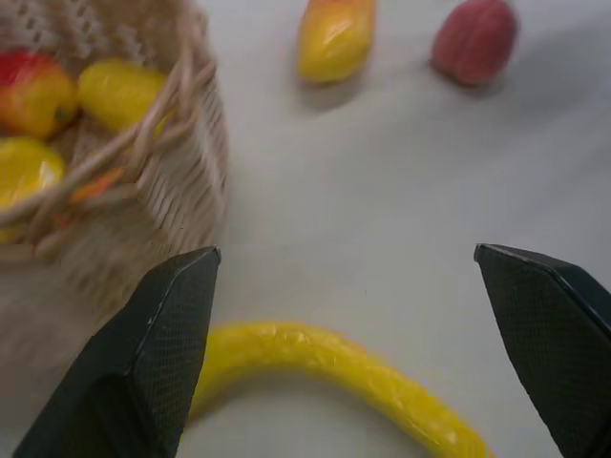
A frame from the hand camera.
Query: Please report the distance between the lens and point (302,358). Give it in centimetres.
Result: ~16.7 cm
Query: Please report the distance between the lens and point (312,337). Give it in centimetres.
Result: ~17.0 cm
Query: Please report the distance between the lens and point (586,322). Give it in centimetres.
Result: ~6.3 cm
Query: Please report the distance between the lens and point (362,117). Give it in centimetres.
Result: ~28.9 cm
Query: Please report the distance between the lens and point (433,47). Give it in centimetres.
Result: ~29.4 cm
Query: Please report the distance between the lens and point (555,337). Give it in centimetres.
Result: ~7.1 cm
